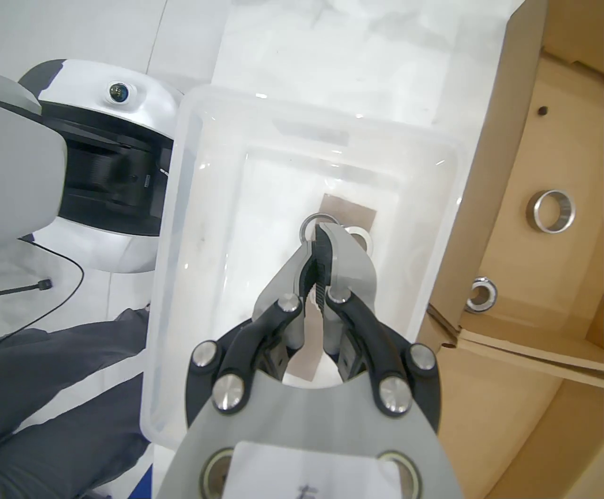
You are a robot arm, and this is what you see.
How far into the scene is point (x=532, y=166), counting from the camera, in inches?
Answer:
9 in
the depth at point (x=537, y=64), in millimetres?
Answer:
168 mm
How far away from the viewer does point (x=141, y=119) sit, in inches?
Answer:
21 in
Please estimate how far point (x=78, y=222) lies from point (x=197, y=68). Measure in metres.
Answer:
0.67 m
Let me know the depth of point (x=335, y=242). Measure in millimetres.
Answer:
105 mm
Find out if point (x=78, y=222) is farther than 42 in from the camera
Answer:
no
